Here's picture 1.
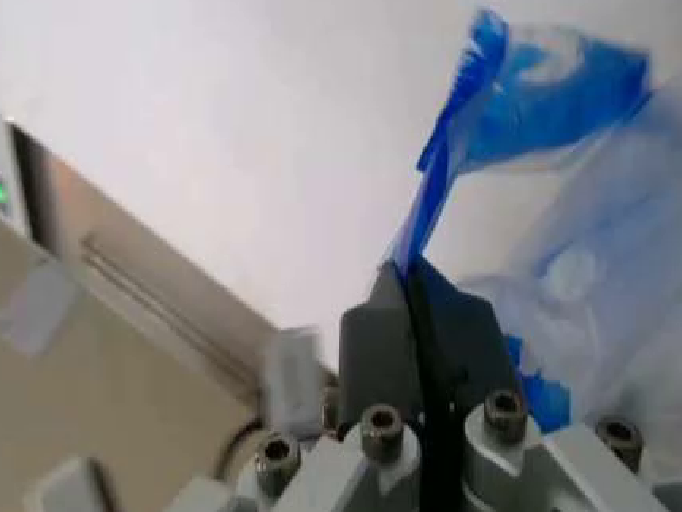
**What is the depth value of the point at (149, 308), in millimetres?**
Its depth is about 3272 millimetres.

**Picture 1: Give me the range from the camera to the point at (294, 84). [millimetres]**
Its depth is about 592 millimetres.

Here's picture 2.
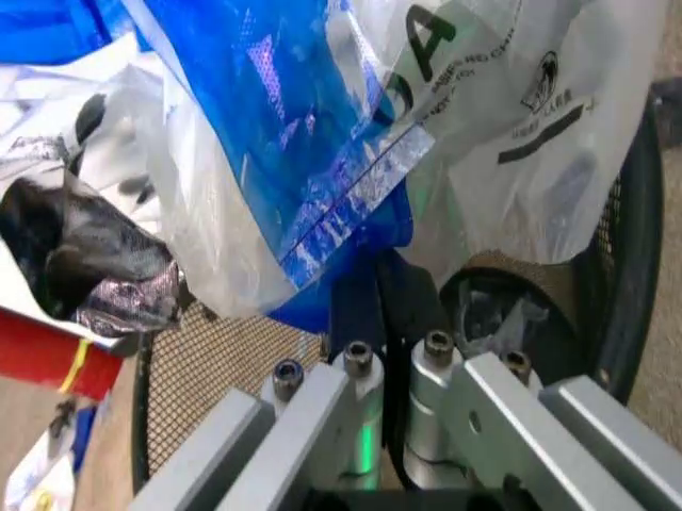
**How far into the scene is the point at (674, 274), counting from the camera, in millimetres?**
The point at (674, 274) sits about 270 millimetres away.

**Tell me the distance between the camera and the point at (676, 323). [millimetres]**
Looks like 258 millimetres.

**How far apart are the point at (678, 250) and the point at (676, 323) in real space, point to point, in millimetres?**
About 45 millimetres, straight-line.

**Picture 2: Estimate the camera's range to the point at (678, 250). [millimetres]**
That's 270 millimetres.

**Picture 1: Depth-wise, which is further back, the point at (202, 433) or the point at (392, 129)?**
The point at (202, 433) is further away.

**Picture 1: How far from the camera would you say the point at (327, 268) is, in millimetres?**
Somewhere near 730 millimetres.

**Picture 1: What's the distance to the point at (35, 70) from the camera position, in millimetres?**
Approximately 740 millimetres.

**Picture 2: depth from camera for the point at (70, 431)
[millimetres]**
731 millimetres, roughly.

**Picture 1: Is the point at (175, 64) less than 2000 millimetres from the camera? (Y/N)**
Y

